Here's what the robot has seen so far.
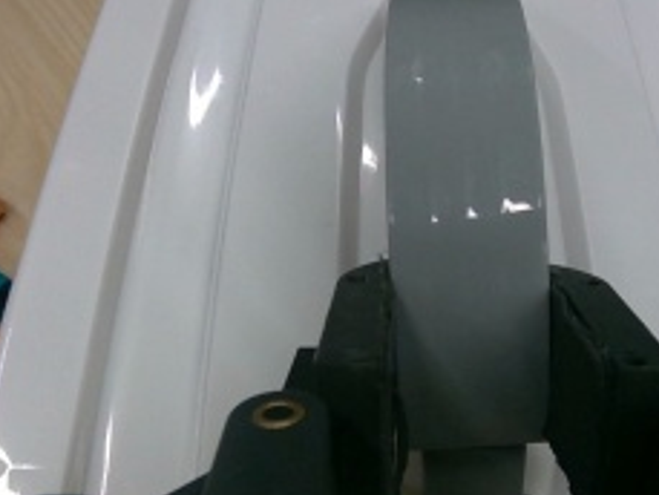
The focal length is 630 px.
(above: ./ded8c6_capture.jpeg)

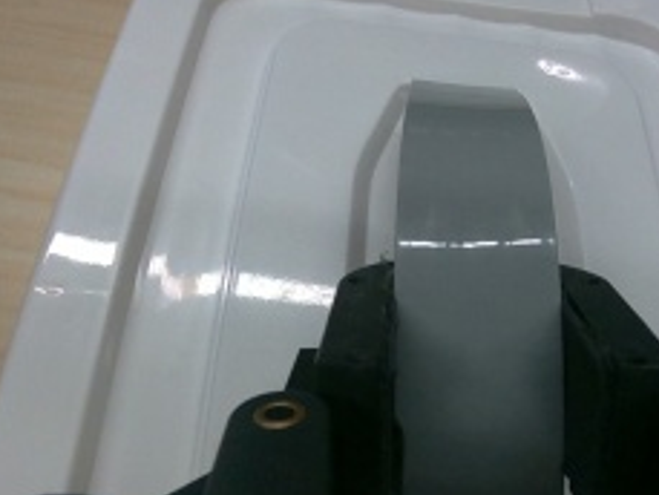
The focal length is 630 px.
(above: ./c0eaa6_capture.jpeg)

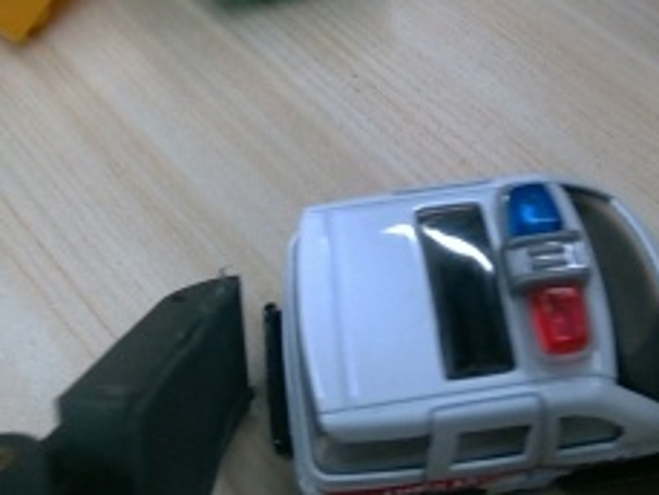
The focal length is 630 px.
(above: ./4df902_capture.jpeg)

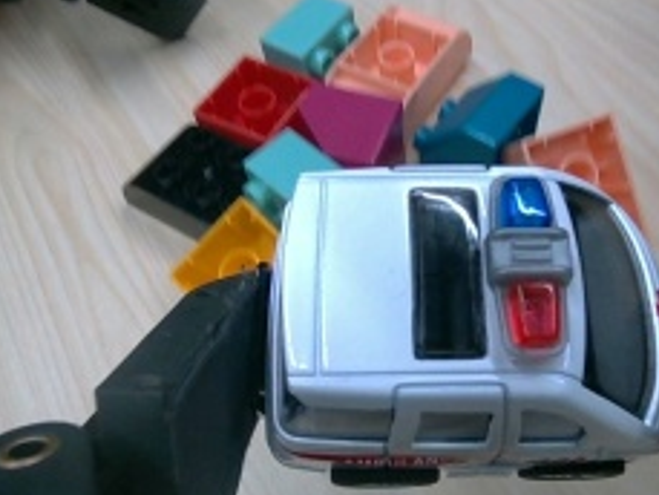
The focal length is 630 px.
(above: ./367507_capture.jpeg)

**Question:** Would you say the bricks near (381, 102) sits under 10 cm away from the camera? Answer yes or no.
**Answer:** No.

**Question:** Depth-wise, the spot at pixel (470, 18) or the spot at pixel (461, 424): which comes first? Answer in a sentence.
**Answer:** That would be the spot at pixel (461, 424).

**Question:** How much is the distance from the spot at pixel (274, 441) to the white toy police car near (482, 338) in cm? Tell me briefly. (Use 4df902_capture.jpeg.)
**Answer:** ~4.0 cm

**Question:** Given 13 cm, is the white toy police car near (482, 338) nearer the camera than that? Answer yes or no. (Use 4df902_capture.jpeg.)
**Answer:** Yes.

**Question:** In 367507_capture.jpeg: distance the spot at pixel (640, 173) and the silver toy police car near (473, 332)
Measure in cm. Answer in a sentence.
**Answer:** I get 16.6 cm.

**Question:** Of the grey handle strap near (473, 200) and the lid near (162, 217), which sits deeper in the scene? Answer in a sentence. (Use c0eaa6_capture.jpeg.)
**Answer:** The lid is deeper.

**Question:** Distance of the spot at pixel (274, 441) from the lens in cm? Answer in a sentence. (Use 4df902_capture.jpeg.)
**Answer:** The spot at pixel (274, 441) sits about 9.5 cm away.

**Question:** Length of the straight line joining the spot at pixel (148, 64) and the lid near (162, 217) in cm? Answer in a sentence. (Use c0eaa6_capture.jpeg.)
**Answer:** That's roughly 5.2 cm.

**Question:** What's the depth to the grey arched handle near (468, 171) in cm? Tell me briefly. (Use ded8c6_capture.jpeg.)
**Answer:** About 9.6 cm.

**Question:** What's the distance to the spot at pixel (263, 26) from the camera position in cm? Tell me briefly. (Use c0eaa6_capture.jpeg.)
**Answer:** 22.1 cm, roughly.

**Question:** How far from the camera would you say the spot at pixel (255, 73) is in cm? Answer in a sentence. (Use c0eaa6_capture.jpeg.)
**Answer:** The depth is 21.1 cm.

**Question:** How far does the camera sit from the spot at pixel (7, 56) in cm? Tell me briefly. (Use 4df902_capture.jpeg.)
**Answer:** 14.6 cm or so.

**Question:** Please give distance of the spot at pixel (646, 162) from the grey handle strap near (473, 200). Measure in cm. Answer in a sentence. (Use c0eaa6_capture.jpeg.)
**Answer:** I get 12.6 cm.

